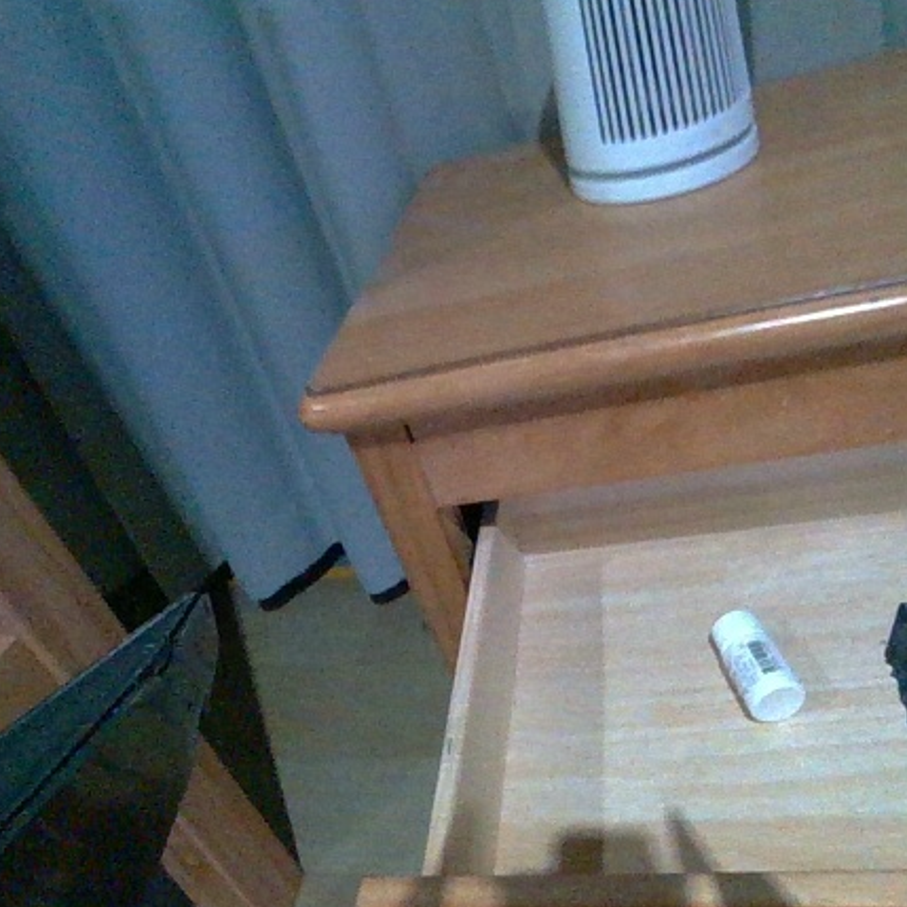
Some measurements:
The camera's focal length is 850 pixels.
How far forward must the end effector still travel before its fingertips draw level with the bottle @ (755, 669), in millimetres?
247 mm
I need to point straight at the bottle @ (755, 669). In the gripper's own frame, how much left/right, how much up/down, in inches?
Right 5.5 in, down 9.8 in
